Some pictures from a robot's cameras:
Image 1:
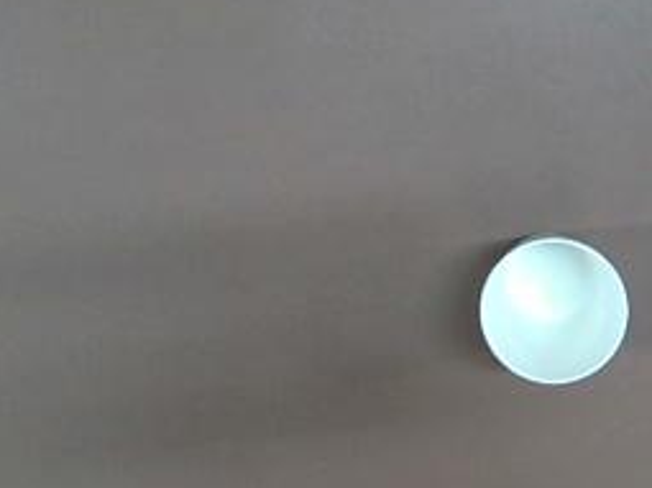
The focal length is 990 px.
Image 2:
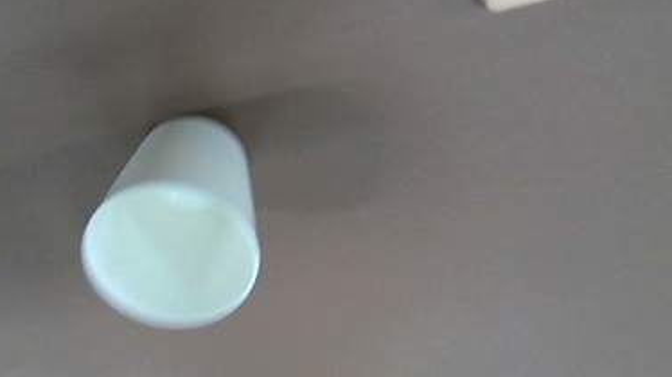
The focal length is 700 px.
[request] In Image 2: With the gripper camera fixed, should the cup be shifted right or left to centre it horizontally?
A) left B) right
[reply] B
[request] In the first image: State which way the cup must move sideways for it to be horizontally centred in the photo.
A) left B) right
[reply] A
